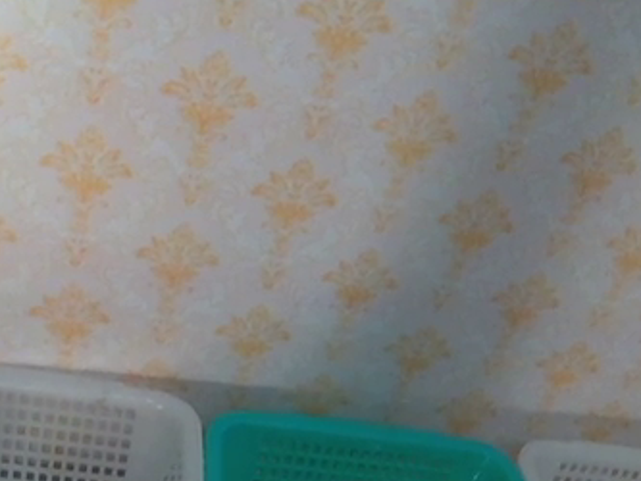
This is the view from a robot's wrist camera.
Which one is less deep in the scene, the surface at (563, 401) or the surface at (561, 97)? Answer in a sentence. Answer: The surface at (561, 97) is the nearer one.
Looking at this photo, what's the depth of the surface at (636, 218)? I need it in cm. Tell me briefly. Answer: Roughly 61 centimetres from the viewpoint.
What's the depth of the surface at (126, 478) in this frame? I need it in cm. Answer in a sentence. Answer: It's roughly 59 centimetres from the lens.
